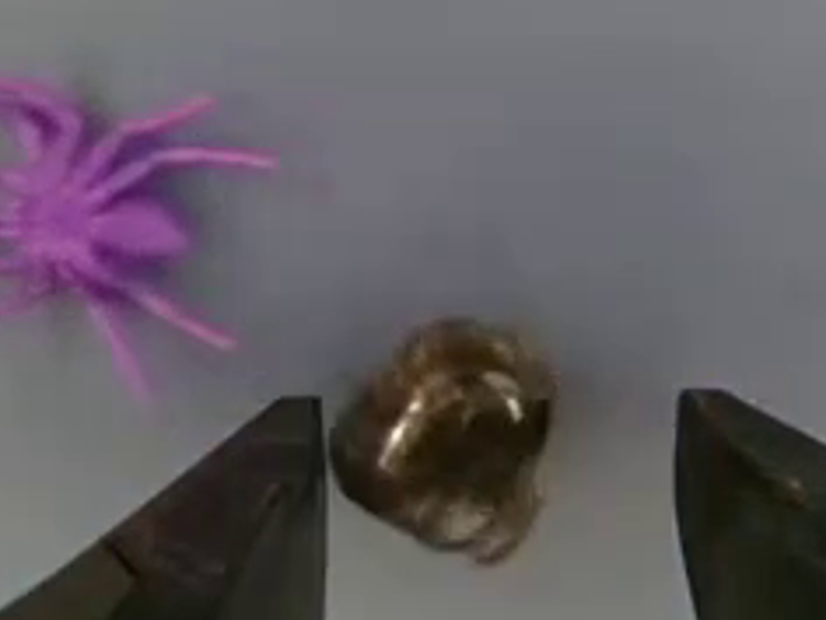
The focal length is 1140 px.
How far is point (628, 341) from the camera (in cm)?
10.8
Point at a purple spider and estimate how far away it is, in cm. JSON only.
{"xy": [75, 215], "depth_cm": 10.2}
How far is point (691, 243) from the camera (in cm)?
10.5
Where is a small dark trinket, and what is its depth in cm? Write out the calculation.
Location: (446, 432)
Edges: (405, 531), (507, 327)
Apparent size = sqrt((507 - 405)**2 + (531 - 327)**2) = 228 px
Actual size ~ 2.1 cm
Distance from the camera = focal length * actual size / apparent size = 1140 * 2.1 / 228 = 10.5 cm
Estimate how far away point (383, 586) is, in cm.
11.7
